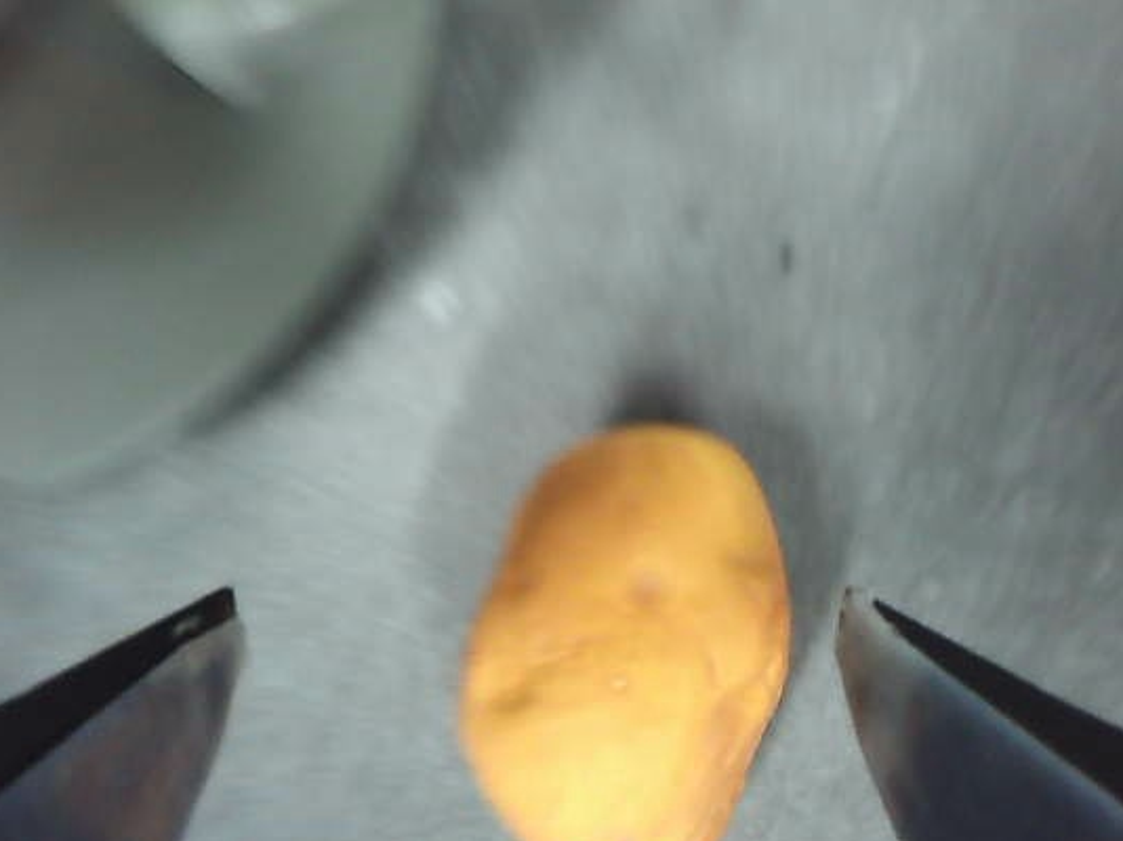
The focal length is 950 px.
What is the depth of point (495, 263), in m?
0.245
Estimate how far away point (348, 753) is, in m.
0.235
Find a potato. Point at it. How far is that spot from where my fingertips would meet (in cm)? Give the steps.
Where the fingertips would meet: pixel (541, 612), depth ~ 13.4 cm
Potato: pixel (625, 659), depth ~ 16.6 cm
Forward = object depth - fingertip depth = 16.6 - 13.4 = 3.2 cm
Right of the fingertips ~ 1.5 cm
Down from the fingertips ~ 1.4 cm
Straight-line distance = sqrt(forward**2 + right**2 + down**2) = sqrt(3.2**2 + 1.5**2 + 1.4**2) = 3.8 cm
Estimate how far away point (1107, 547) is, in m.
0.214
